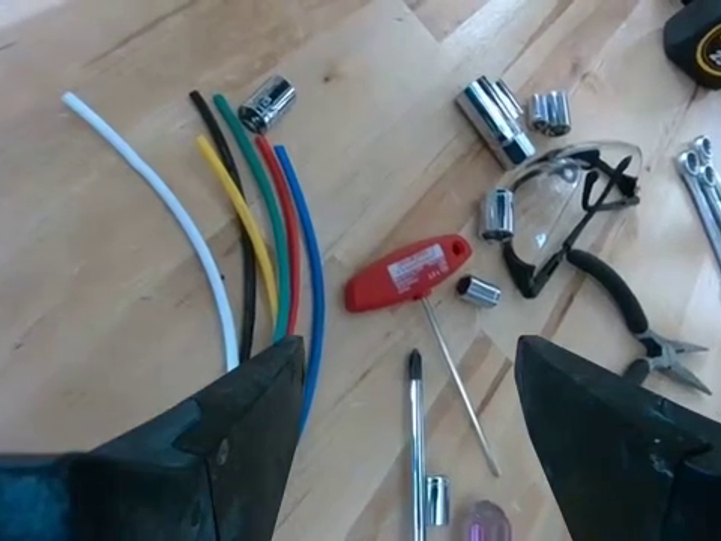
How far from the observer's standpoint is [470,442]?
9.69 inches

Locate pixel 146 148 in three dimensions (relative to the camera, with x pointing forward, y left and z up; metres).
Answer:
(0.211, 0.092, 0.053)

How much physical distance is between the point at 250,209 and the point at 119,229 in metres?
0.06

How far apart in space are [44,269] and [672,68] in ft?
1.69

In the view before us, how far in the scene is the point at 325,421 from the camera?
21.5 cm

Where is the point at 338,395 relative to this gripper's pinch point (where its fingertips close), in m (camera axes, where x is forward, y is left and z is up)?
(0.112, 0.023, -0.037)

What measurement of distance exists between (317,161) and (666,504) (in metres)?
0.21

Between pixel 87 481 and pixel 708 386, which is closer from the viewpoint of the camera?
pixel 87 481

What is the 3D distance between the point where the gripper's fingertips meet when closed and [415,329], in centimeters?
14.0

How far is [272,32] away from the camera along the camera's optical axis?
254 millimetres

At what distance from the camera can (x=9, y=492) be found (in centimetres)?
3.6

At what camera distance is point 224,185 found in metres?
0.22

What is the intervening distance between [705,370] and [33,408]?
1.347ft

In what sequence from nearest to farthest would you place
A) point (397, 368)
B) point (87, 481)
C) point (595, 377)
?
point (87, 481)
point (595, 377)
point (397, 368)

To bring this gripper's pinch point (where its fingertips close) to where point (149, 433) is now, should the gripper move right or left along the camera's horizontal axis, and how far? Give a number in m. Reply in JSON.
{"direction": "left", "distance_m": 0.040}

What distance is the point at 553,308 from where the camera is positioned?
0.29 metres

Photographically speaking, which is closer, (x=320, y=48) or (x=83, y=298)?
(x=83, y=298)

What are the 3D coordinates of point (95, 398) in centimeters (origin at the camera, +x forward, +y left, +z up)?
(18.0, 9.7, -4.7)

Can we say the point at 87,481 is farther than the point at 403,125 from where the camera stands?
No

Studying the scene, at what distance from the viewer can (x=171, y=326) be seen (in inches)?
7.76

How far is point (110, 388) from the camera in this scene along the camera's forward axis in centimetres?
18.3

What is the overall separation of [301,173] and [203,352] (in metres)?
0.10

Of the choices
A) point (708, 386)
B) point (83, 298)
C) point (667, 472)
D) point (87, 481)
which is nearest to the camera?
point (87, 481)

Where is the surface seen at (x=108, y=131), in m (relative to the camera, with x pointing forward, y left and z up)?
(0.201, 0.103, 0.057)

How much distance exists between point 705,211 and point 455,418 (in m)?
0.31

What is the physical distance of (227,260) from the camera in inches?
8.42

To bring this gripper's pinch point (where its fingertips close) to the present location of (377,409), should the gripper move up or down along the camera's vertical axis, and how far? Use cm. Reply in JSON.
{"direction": "down", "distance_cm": 4.5}
